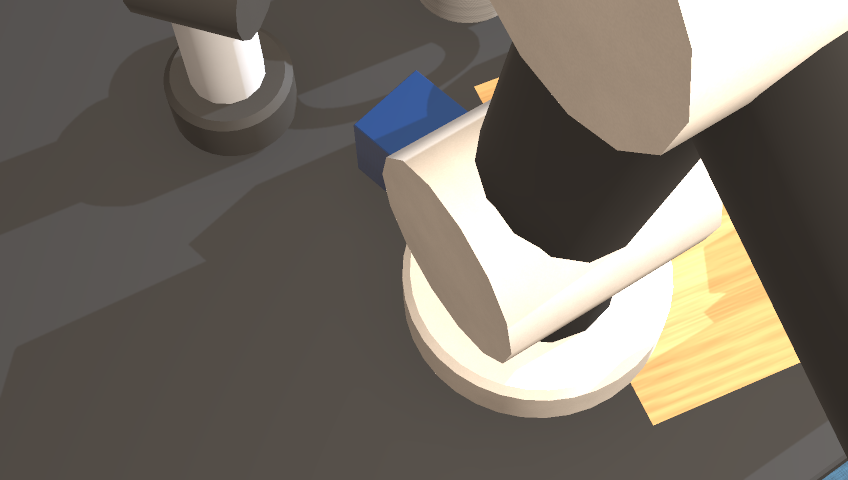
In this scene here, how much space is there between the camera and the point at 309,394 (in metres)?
0.667

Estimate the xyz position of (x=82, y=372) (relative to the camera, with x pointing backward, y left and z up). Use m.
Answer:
(-0.674, 0.179, -0.069)

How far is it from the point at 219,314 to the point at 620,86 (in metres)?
0.403

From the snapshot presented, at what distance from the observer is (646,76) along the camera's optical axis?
1.016ft

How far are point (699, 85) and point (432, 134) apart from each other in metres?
0.287

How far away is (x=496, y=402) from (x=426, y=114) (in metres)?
0.158

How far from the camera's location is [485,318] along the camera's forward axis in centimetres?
56.5

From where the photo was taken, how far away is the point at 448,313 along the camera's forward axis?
0.648m

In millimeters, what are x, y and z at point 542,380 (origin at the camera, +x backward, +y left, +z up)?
(-632, -58, -69)

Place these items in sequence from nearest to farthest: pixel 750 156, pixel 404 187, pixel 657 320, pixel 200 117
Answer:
pixel 750 156, pixel 404 187, pixel 657 320, pixel 200 117

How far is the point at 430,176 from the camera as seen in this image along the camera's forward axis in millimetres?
540

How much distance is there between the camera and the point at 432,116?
68.4cm

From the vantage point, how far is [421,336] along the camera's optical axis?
64.7cm

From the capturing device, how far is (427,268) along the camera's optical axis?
24.19 inches

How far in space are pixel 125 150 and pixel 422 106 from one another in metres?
0.177

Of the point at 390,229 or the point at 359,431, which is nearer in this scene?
the point at 359,431

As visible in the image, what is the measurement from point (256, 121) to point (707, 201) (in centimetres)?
26.2

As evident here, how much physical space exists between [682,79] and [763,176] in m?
0.064

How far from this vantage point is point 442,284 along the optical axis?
0.604 meters

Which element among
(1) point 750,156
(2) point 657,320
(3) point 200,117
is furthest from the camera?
(3) point 200,117

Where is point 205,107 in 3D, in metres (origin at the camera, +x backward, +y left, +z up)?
(-0.703, 0.120, 0.073)

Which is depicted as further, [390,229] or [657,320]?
[390,229]

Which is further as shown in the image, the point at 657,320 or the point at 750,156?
the point at 657,320
